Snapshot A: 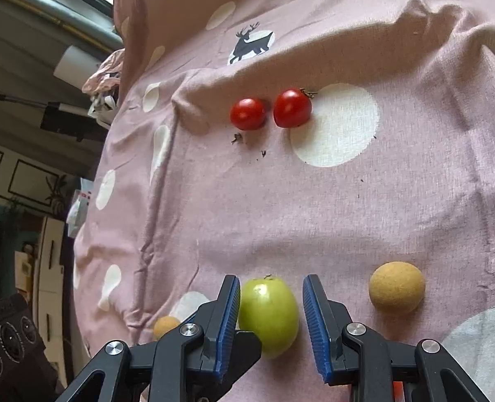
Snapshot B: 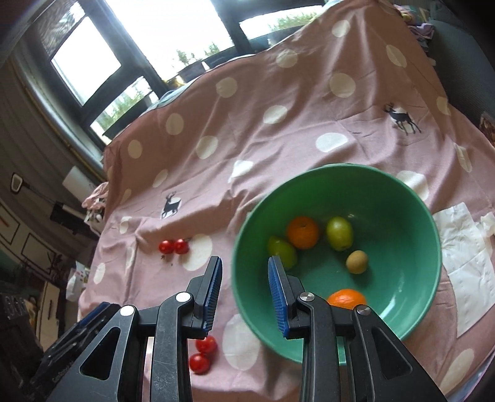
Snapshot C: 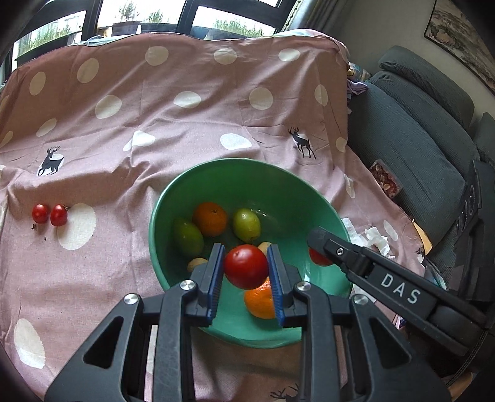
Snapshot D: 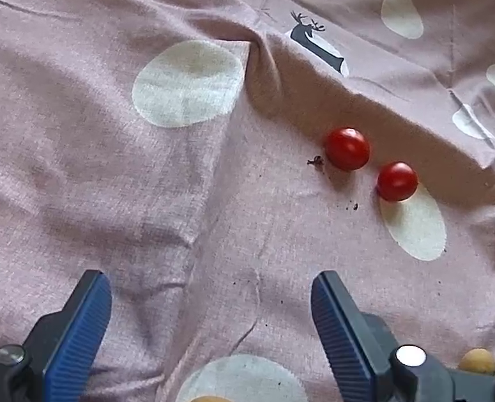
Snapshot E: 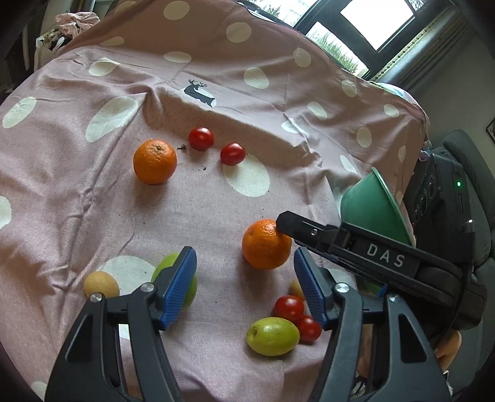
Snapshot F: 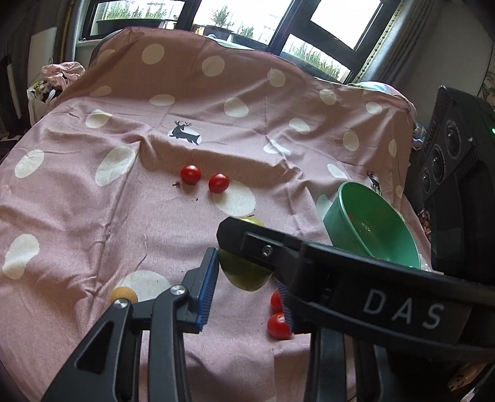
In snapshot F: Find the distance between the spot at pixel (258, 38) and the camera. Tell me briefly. It's roughly 91.6 cm from the lens.
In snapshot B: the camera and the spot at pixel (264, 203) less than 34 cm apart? yep
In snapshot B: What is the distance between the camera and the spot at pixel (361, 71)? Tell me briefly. Around 30.2 cm.
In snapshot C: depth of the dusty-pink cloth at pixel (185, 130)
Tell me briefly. Close to 35.5 cm.
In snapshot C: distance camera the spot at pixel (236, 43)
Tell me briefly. It's roughly 42.5 cm from the lens.
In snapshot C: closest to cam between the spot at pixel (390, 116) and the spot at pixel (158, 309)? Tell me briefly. It looks like the spot at pixel (158, 309) is nearer.
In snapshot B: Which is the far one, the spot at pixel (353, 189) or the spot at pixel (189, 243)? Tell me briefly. The spot at pixel (189, 243) is deeper.
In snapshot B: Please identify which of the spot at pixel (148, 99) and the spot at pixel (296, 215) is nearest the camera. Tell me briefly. The spot at pixel (296, 215) is in front.
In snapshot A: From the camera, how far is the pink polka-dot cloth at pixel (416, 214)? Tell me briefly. About 11.0 cm from the camera.
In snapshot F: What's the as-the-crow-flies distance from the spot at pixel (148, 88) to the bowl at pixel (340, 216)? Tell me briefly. I get 54.2 cm.
